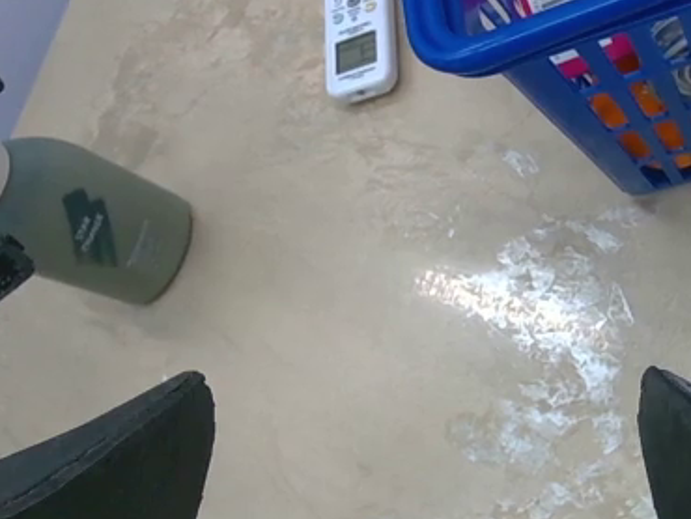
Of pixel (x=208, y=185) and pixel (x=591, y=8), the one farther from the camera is pixel (x=208, y=185).
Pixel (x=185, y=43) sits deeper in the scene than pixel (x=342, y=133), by 11 centimetres.
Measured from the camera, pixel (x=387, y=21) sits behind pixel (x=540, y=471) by 12 centimetres.
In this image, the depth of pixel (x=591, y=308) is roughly 38 centimetres.
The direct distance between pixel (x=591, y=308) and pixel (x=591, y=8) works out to 22 centimetres.
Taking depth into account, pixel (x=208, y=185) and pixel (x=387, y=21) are 18 centimetres apart.
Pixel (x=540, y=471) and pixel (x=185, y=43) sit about 44 centimetres from each other.
